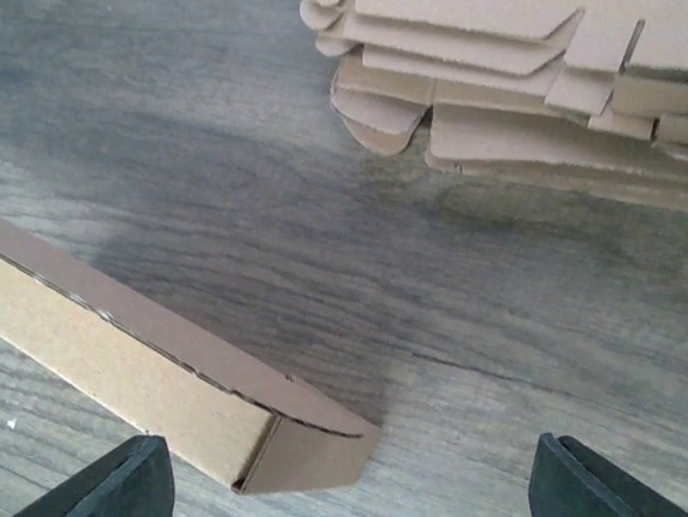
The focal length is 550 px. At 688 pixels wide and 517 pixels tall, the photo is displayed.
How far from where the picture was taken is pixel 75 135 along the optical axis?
0.38 metres

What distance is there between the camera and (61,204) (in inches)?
14.02

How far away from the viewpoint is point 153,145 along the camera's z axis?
1.171 ft

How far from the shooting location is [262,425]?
138 millimetres

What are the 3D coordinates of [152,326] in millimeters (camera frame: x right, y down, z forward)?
(-61, 22, 174)

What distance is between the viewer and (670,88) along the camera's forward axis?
0.22m

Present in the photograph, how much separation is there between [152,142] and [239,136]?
0.202 ft

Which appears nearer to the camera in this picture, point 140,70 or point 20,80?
point 140,70

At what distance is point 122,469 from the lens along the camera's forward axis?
7.9 cm

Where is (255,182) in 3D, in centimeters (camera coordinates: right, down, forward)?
(-5.3, -4.5, 32.9)

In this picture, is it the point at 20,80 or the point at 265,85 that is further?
the point at 20,80

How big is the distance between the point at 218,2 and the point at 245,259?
0.20m

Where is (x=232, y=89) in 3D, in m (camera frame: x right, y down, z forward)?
(-0.072, -0.109, 0.359)

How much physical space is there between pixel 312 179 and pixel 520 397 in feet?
0.54

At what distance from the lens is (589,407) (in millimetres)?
245

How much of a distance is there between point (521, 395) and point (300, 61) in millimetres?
241

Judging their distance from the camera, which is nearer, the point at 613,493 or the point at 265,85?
the point at 613,493

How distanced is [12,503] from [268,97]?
274 millimetres

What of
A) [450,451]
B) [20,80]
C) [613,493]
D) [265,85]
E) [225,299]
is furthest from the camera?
[20,80]

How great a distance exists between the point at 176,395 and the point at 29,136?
0.32 metres

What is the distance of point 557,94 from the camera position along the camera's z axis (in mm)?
257

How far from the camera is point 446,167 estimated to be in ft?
0.90

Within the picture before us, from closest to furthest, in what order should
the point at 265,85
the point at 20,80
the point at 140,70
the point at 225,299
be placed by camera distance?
1. the point at 225,299
2. the point at 265,85
3. the point at 140,70
4. the point at 20,80
